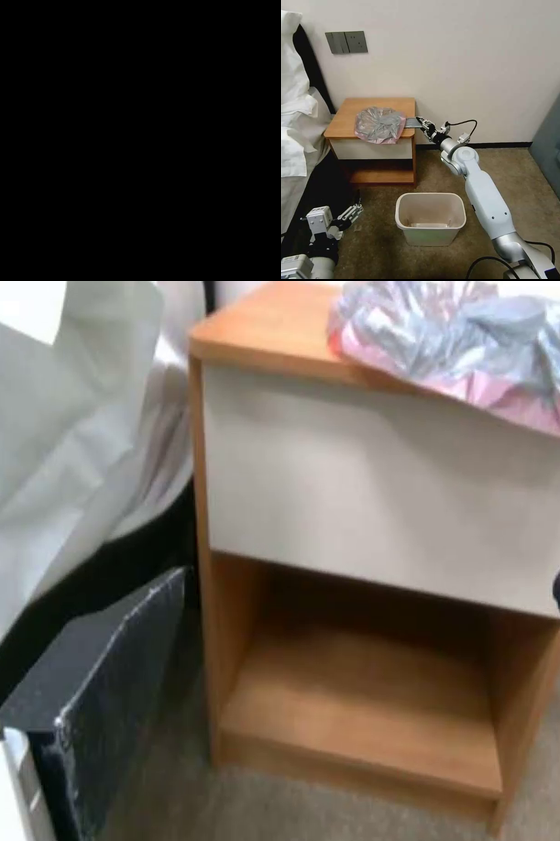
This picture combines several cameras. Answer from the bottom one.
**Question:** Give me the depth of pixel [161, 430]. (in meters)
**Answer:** The estimated depth of pixel [161, 430] from the camera is 0.490 meters.

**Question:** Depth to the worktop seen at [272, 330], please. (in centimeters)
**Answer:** Relative to the camera, the worktop seen at [272, 330] sits at a depth of 42.5 centimeters.

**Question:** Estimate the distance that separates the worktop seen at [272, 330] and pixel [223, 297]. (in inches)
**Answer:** Measured in 3D, the distance from the worktop seen at [272, 330] to pixel [223, 297] is 12.9 inches.

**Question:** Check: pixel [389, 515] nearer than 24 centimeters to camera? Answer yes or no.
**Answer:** No

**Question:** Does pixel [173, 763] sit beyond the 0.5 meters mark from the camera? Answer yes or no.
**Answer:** Yes

